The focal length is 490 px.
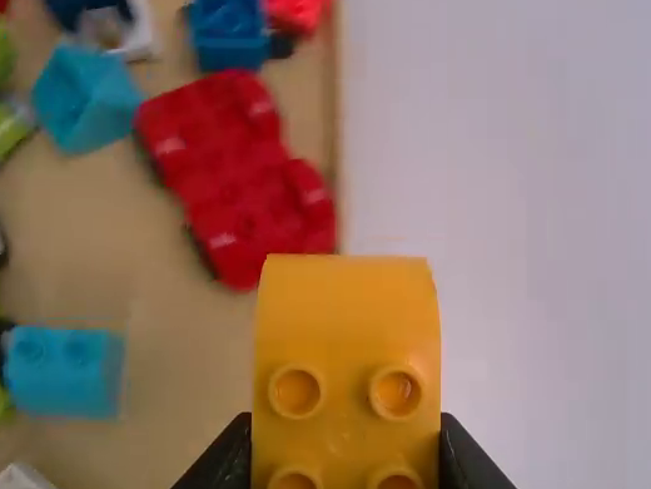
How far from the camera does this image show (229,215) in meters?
0.203

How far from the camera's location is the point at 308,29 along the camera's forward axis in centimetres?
25.2

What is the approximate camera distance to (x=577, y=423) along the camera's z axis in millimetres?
219

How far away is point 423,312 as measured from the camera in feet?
0.288

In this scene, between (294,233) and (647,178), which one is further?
(647,178)

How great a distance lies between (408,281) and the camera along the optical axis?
92 millimetres

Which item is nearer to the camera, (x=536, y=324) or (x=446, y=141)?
(x=536, y=324)

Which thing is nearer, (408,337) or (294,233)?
(408,337)

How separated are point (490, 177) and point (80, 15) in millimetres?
199

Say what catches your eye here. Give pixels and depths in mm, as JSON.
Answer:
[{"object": "yellow block", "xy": [346, 374], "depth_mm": 84}]

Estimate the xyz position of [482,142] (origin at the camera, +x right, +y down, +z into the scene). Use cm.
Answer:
(8.2, -5.3, 25.6)

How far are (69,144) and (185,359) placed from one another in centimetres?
10.7

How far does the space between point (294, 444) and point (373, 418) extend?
1.4 centimetres

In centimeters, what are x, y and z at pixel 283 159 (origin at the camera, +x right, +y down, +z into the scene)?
(-1.8, -3.7, 21.9)

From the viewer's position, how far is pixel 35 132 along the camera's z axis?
0.747 ft

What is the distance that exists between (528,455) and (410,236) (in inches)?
4.46

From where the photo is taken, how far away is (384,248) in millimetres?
232

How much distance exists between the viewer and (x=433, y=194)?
24.4 cm
